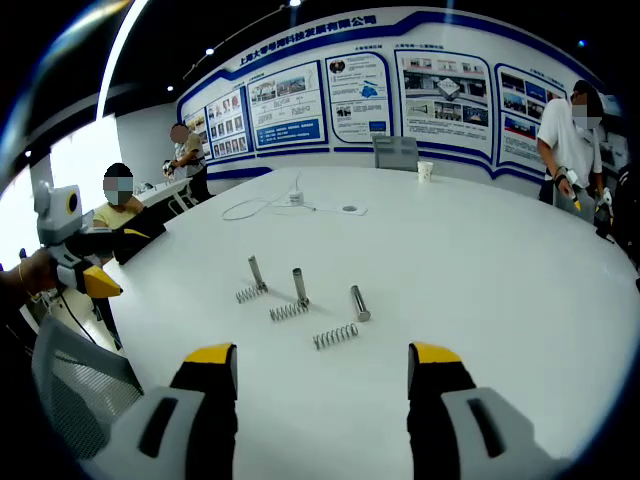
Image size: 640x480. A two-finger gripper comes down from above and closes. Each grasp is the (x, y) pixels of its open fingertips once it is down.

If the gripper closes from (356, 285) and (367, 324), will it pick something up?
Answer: Yes

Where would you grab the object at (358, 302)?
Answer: [[346, 306], [369, 300]]

